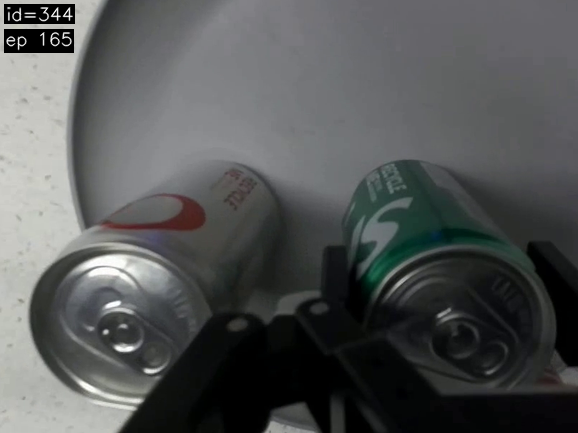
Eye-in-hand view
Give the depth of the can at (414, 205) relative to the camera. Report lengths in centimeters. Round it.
16cm
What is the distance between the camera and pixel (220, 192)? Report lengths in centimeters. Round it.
21cm
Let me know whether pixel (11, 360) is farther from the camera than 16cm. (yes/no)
Yes
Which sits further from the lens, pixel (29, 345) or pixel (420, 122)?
Pixel (29, 345)
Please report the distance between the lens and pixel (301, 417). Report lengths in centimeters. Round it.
27cm
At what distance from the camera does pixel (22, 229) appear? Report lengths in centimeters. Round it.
27cm
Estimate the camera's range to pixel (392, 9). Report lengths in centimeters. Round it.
22cm
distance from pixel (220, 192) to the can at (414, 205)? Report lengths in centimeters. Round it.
8cm
